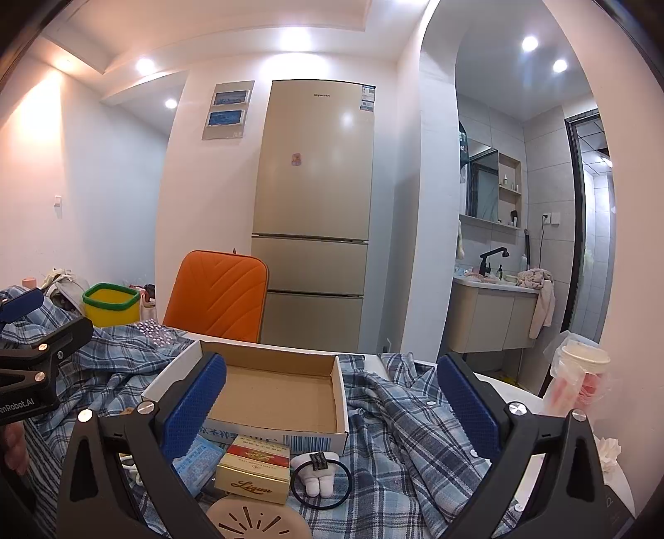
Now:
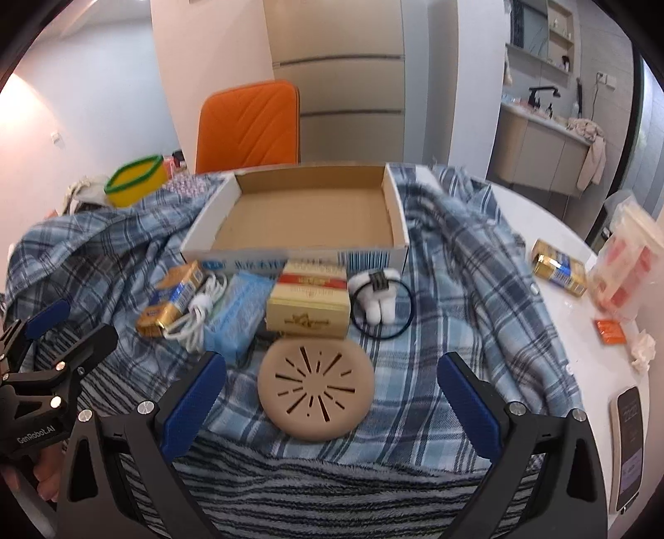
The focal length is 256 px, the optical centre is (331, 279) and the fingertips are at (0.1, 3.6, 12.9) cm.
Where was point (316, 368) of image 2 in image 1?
[257, 525]
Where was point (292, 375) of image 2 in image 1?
[234, 527]
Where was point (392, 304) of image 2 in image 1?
[331, 481]
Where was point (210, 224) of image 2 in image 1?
[170, 379]
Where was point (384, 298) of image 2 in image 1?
[323, 476]
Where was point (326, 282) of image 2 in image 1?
[270, 458]
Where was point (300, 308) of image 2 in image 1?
[245, 475]
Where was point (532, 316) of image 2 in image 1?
[469, 477]
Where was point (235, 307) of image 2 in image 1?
[187, 463]
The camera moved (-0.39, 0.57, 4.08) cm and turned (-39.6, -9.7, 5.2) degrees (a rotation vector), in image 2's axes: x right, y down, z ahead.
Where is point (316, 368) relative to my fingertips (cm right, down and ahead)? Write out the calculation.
Same point in image 1: (257, 525)
Lens distortion: too large to triangulate
Depth by eye ~ 16.7 cm
Right of the camera ~ -1.0 cm
Down from the camera ~ 6.1 cm
Offset = (right, down, depth) - fingertips = (-1.0, 6.1, 16.7) - (0.1, 3.6, 12.9) = (-1.1, 2.5, 3.8) cm
If I closed now, would that point be between the fingertips? no
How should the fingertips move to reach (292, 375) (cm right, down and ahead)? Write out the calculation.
Same point in image 1: (234, 527)
Lens distortion: too large to triangulate
Depth by eye ~ 16.5 cm
Right of the camera ~ -2.7 cm
Down from the camera ~ 6.6 cm
Offset = (right, down, depth) - fingertips = (-2.7, 6.6, 16.5) - (0.1, 3.6, 12.9) = (-2.8, 3.0, 3.6) cm
If I closed now, would that point be between the fingertips? no
